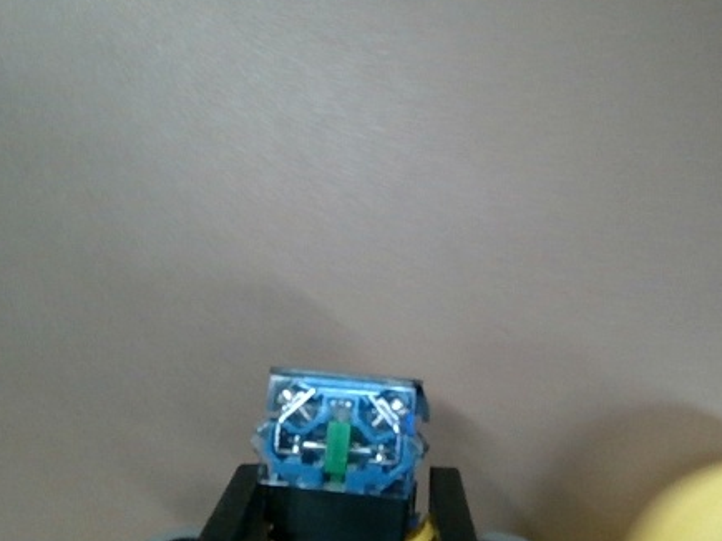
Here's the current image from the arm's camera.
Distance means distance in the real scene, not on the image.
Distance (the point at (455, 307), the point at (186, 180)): 3.7 inches
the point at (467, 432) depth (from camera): 7.7 inches
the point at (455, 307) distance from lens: 7.8 inches
